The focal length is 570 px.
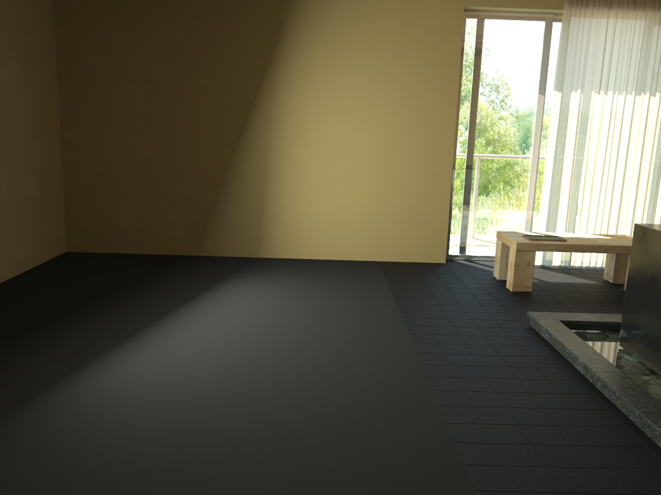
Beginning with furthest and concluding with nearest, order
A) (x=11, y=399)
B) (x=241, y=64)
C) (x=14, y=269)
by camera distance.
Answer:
(x=241, y=64), (x=14, y=269), (x=11, y=399)

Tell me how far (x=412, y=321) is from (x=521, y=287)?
1.27 m

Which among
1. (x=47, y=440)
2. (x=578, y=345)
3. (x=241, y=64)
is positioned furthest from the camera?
(x=241, y=64)

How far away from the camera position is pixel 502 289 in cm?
457

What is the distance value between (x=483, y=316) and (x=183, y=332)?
1.97 metres

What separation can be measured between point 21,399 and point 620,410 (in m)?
2.67

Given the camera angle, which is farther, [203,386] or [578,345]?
[578,345]

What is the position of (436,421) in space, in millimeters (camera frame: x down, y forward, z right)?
(783, 2443, 451)

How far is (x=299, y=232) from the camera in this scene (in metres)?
5.37

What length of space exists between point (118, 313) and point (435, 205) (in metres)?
2.97

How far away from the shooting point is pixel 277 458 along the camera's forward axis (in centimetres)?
213

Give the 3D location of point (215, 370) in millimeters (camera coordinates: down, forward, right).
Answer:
(664, 2884, -581)

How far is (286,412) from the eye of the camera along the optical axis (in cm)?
248

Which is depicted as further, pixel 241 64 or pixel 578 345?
pixel 241 64

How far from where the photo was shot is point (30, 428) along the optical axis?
7.49 feet

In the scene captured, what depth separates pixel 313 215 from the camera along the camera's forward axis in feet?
17.5

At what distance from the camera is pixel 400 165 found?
17.3 feet

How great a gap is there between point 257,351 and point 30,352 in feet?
3.89

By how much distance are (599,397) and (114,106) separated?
447cm

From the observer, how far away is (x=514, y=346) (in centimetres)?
335

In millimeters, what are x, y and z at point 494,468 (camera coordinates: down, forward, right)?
(849, 2114, 604)

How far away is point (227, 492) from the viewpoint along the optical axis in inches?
75.8
